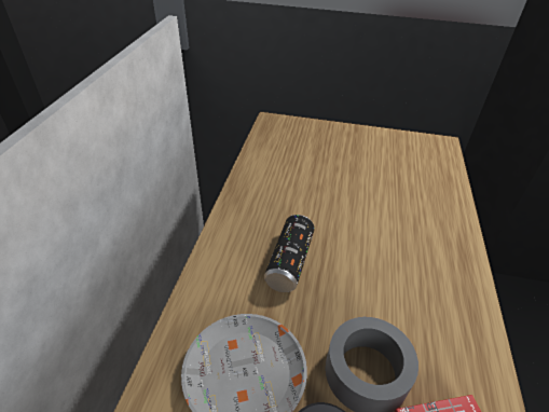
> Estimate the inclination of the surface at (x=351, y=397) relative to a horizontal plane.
90 deg.
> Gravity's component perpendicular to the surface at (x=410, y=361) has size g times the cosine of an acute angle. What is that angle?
0 deg.
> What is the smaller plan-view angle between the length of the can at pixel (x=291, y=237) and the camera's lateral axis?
74 deg.
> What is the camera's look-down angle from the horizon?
42 deg.
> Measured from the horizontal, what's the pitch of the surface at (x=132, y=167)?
90 deg.
